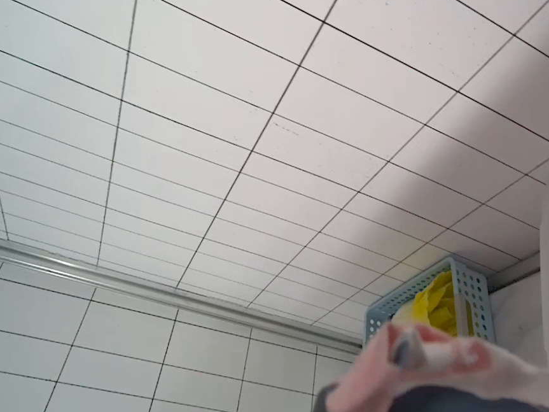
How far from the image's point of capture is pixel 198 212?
723 mm

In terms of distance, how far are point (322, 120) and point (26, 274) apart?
730mm

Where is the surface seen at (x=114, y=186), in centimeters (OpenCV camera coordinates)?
(-23.3, -3.2, 70.7)

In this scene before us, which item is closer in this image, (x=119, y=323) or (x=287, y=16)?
(x=287, y=16)

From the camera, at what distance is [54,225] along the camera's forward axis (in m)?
0.86

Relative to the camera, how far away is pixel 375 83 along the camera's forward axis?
432mm

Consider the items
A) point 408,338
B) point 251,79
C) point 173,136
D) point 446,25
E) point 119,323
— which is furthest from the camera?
point 119,323

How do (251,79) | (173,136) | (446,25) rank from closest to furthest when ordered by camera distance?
1. (446,25)
2. (251,79)
3. (173,136)

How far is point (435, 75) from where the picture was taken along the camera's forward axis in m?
0.41

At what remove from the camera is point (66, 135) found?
62.2cm

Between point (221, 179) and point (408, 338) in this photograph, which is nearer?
point (408, 338)

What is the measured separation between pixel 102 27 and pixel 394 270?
56.4 cm

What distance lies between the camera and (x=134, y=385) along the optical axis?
3.040ft

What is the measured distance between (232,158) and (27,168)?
1.075 feet

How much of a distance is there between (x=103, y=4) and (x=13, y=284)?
2.247ft

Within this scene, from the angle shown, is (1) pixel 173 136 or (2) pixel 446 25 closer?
(2) pixel 446 25

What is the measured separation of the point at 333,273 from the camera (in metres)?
0.81

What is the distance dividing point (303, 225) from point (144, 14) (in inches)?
14.81

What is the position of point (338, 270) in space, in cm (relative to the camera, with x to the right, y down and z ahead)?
(12.3, 11.0, 79.8)

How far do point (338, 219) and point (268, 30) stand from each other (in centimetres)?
32.6

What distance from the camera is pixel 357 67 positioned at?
423 millimetres

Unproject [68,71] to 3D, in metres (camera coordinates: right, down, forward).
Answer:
(-0.224, -0.143, 0.520)

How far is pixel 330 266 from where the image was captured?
2.594ft
